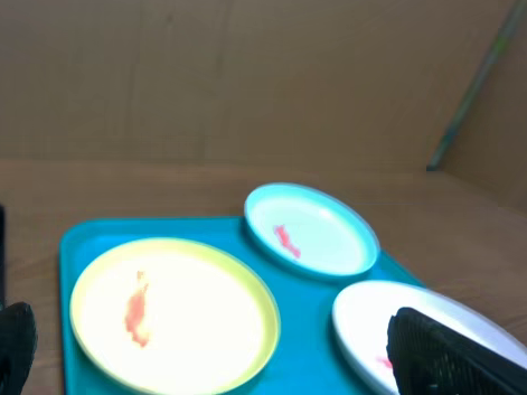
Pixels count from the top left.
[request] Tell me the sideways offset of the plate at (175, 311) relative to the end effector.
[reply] Left by 1.4 inches.
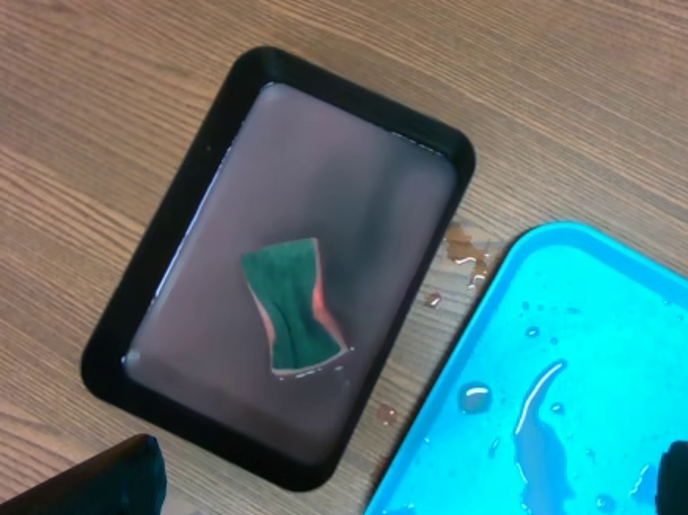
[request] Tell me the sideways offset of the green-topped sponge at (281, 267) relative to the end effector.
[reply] Left by 3.6 inches.
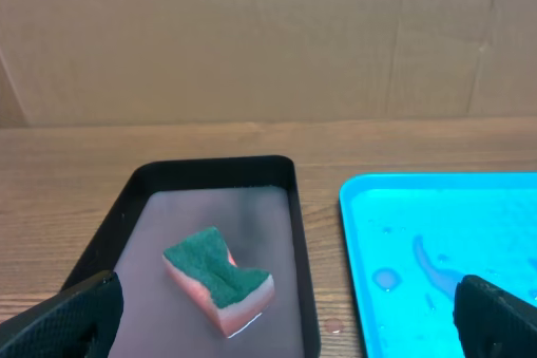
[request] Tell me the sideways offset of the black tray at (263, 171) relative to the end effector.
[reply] Left by 1.3 inches.
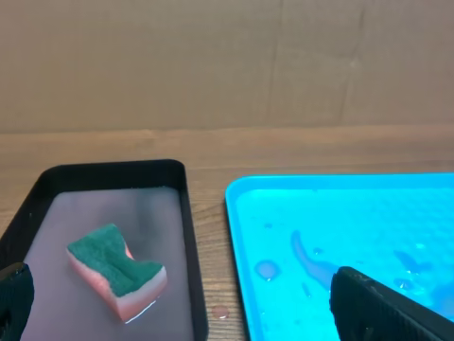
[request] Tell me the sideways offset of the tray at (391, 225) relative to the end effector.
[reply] Right by 9.3 inches.
